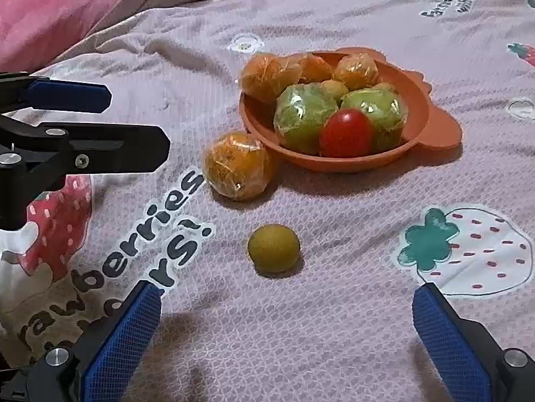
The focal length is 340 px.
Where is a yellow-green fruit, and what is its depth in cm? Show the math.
Pixel: (272, 246)
Edges: (247, 249), (299, 249)
Apparent size = 299 − 247 = 52 px
True size ≈ 2.7 cm
Distance from the camera = focal length × true size / apparent size = 340 × 2.7 / 52 = 17.7 cm
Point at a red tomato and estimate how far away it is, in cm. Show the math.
Pixel: (346, 136)
Edges: (320, 133), (373, 133)
Apparent size = 373 − 320 = 53 px
True size ≈ 3.0 cm
Distance from the camera = focal length × true size / apparent size = 340 × 3.0 / 53 = 19.2 cm
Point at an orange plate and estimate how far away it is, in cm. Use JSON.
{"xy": [429, 129], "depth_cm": 19.5}
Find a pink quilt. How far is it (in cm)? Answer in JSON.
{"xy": [54, 6], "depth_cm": 36.2}
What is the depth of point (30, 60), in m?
0.364
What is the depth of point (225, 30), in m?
0.344
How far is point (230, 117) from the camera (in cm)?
24.9
